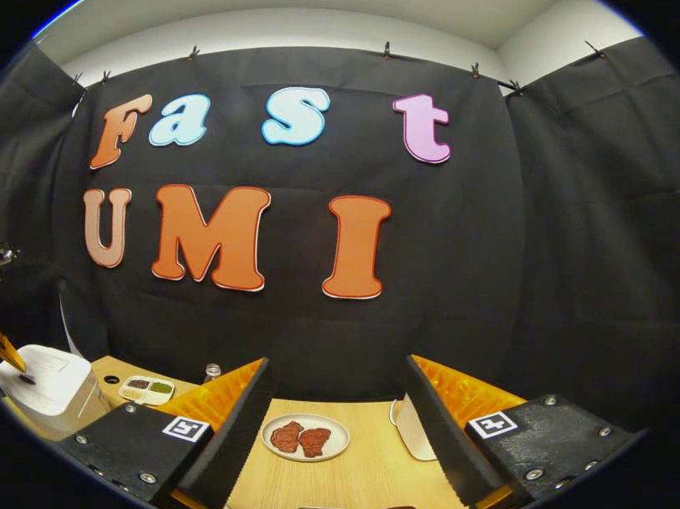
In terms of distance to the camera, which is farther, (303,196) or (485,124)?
(485,124)

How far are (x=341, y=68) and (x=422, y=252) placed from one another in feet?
2.528

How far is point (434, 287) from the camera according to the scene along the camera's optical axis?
721 mm

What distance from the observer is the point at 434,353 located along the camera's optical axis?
0.720 metres

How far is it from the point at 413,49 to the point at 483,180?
1.172m

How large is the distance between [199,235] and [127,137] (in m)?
0.529

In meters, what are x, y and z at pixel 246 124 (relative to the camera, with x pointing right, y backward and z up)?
(-0.275, -0.674, 0.434)

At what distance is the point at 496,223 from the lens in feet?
2.468

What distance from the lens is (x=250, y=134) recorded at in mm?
677

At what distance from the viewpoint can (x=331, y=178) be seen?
0.698 m

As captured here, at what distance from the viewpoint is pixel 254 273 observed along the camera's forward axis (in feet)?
2.253

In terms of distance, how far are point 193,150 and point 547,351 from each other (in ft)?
4.097

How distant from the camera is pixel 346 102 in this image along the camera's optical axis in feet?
2.347

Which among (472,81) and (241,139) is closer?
(241,139)

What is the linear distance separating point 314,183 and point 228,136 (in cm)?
31.4

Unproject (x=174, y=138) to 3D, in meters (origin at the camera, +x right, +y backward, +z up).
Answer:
(-0.509, -0.640, 0.399)

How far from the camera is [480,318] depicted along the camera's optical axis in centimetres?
72.9

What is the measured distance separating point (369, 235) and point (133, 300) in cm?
76.5

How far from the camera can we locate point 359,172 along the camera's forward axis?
27.82 inches

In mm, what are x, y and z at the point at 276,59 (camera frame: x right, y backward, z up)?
(-222, -684, 774)

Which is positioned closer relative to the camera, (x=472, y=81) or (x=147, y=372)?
(x=147, y=372)
